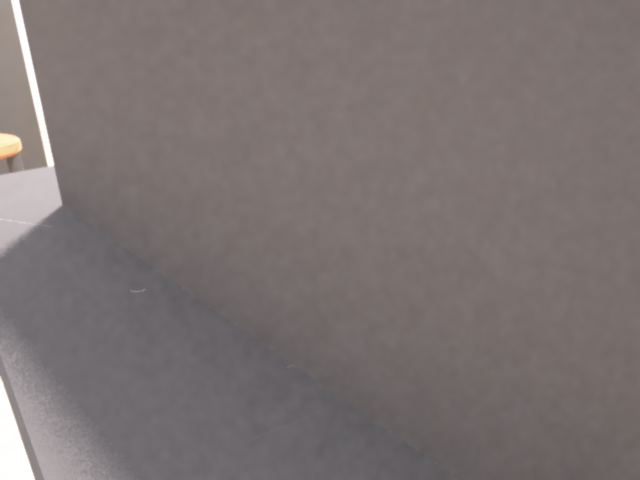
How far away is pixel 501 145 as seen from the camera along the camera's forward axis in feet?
0.432

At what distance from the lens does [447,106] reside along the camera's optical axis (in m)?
0.139

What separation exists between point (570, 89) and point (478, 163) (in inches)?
1.08

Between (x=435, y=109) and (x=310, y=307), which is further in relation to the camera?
(x=310, y=307)

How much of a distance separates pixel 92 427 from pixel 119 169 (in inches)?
5.74

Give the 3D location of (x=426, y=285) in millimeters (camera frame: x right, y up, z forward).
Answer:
(30, -13, 162)

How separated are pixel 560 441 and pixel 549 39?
0.095m

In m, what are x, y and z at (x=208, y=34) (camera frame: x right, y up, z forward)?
(-0.039, 0.073, 0.205)

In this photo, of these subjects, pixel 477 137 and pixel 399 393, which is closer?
pixel 477 137

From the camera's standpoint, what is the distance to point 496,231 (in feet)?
0.458

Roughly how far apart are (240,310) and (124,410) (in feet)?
0.206

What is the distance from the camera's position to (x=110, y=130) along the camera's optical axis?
294 millimetres

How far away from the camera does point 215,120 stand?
218 millimetres

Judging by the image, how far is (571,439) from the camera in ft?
0.463

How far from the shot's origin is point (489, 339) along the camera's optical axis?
151 millimetres

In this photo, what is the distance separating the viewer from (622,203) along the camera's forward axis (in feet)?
0.379

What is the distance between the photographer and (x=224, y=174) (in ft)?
0.737

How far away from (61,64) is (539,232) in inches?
11.15

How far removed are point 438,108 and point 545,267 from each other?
0.149 feet

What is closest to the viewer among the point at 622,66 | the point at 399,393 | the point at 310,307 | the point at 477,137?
the point at 622,66

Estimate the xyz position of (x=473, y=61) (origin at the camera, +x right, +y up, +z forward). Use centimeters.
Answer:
(3.5, 4.0, 13.1)

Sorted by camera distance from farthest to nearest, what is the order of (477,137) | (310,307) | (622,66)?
(310,307), (477,137), (622,66)
